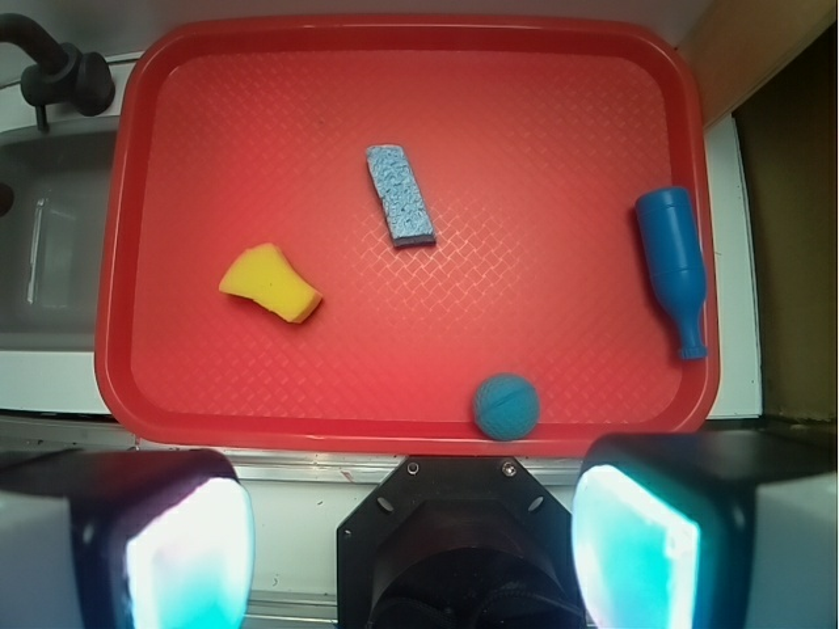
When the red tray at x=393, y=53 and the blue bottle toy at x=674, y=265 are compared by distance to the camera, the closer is the blue bottle toy.
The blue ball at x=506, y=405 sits 25 centimetres from the camera.
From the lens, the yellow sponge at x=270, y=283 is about 27 centimetres away.
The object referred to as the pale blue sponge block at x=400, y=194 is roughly 7 centimetres long.
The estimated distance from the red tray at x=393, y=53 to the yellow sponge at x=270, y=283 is 19 centimetres.
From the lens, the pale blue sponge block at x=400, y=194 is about 28 centimetres away.
